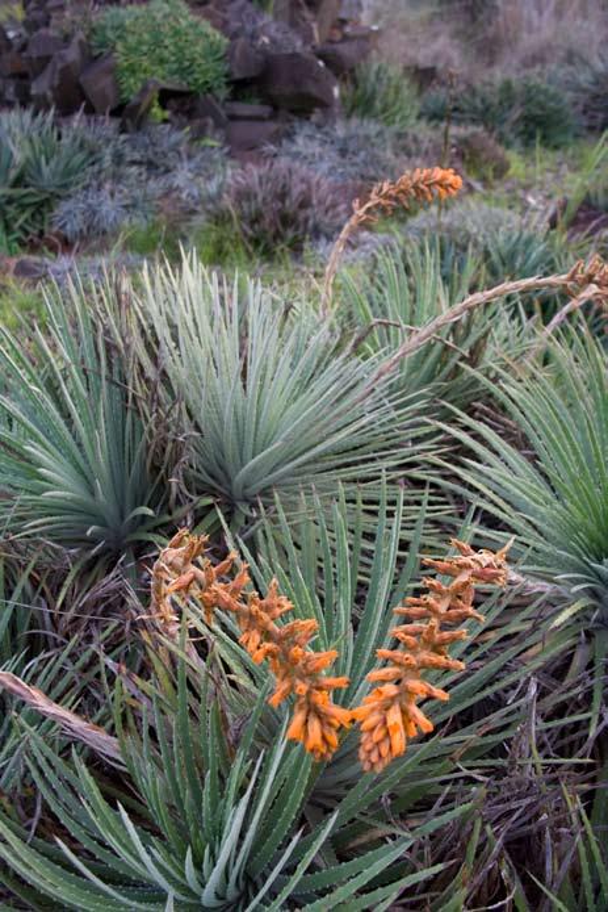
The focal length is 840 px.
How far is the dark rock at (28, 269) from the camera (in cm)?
525.0
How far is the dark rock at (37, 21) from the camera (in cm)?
911.7
